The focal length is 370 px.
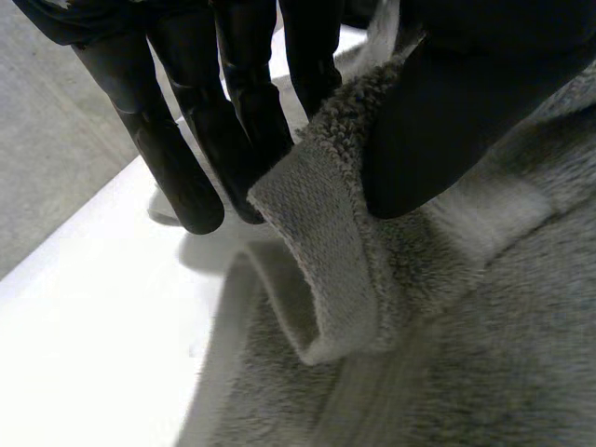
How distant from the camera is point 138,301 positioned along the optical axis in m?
0.28

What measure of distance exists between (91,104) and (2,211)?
0.21 m

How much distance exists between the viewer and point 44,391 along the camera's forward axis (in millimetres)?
254

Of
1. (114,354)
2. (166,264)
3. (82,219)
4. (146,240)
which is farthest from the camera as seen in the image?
(82,219)

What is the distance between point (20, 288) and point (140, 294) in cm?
29.7

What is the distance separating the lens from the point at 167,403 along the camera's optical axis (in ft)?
0.63

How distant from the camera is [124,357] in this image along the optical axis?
237 mm

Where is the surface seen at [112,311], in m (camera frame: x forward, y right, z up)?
(0.284, -0.146, -0.066)

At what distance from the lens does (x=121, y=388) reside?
0.22 meters

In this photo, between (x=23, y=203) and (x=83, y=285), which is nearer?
(x=83, y=285)

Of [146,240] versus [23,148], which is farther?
[23,148]

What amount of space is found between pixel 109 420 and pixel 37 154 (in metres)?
0.52

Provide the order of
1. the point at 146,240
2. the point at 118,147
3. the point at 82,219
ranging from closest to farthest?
the point at 146,240 < the point at 82,219 < the point at 118,147

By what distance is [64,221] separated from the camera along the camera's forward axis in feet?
1.96

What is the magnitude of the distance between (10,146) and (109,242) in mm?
299

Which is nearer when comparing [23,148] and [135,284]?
[135,284]

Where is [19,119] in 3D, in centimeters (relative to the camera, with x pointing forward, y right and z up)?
(54.3, -41.9, 16.1)

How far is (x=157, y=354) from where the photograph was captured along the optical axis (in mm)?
223

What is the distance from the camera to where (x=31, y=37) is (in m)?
0.54

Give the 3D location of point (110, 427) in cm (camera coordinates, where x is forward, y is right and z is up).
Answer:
(19.8, -10.3, -11.0)

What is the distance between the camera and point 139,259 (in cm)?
32.3

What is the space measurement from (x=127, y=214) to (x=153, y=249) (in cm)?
13.8

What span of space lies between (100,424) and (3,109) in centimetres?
53.7
